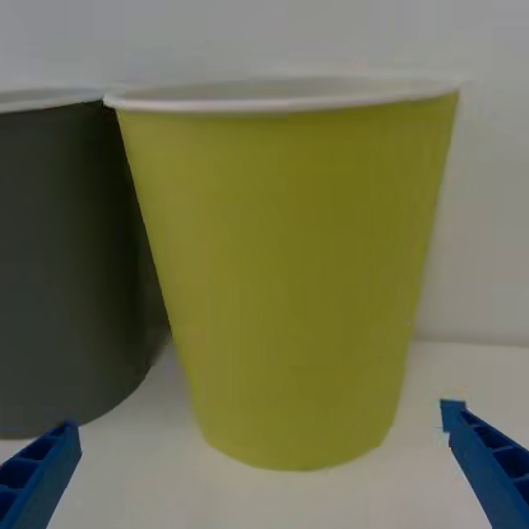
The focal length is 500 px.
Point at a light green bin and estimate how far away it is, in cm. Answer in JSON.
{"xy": [292, 273], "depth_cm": 25.1}
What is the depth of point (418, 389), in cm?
39.0
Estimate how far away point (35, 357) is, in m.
0.337
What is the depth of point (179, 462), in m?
0.333
